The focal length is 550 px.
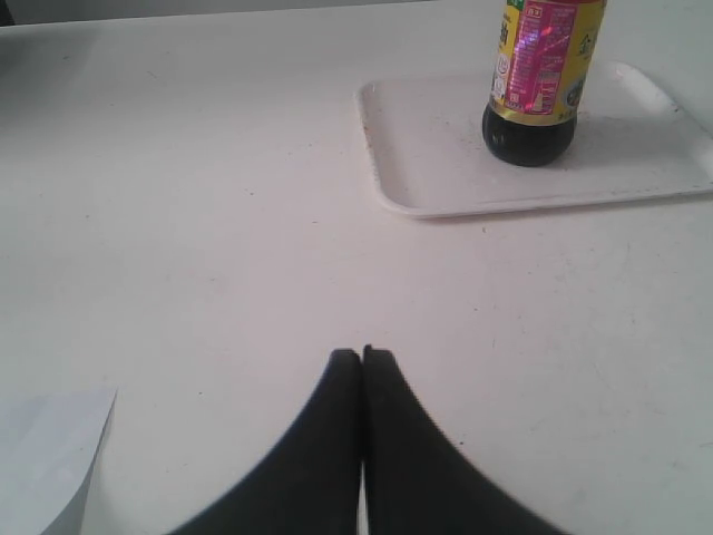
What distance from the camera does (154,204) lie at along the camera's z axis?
382mm

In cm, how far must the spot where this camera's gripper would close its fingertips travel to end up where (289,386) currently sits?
15.7

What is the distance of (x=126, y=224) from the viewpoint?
366 millimetres

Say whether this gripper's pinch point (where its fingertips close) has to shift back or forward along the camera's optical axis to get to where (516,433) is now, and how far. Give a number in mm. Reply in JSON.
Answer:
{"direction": "forward", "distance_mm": 129}

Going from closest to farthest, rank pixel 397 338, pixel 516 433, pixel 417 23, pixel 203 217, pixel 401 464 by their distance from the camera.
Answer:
pixel 401 464 < pixel 516 433 < pixel 397 338 < pixel 203 217 < pixel 417 23

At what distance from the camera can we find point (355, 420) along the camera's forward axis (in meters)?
0.089

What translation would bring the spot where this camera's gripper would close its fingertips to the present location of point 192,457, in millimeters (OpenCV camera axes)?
(-73, 62, 123)

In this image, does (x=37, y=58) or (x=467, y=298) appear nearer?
(x=467, y=298)

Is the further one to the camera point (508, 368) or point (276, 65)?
point (276, 65)

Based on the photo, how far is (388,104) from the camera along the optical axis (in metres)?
0.480

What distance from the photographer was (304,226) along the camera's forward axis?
0.360 meters

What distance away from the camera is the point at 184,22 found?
63.0cm

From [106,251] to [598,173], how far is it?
0.339m

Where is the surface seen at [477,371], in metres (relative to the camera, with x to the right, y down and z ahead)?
(0.061, 0.064, 0.273)

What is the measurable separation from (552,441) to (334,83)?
1.240ft

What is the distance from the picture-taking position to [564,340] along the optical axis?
28.7cm

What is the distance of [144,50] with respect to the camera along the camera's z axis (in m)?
0.577

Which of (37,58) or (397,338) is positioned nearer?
(397,338)

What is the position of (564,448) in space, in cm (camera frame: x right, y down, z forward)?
(9.2, 9.0, 24.3)

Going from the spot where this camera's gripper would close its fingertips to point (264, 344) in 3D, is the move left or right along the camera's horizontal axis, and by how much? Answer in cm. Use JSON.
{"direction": "left", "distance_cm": 4.9}

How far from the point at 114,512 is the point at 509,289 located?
22.3cm

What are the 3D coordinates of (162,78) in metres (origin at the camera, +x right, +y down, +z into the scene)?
(-0.184, -0.157, 0.529)

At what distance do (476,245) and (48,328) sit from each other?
0.820ft

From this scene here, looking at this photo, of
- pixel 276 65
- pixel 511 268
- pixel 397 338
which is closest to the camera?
pixel 397 338

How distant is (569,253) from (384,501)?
0.300 m

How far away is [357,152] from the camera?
42.7 cm

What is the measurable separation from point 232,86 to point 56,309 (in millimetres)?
281
